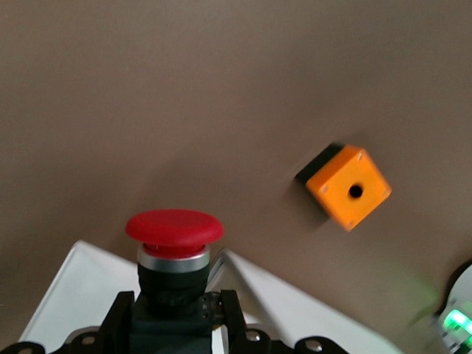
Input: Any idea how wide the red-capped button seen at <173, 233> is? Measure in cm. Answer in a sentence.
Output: The physical width of the red-capped button seen at <173, 233> comes out to 3.8cm.
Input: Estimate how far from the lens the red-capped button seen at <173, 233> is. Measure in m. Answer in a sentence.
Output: The red-capped button seen at <173, 233> sits 0.129m from the camera.
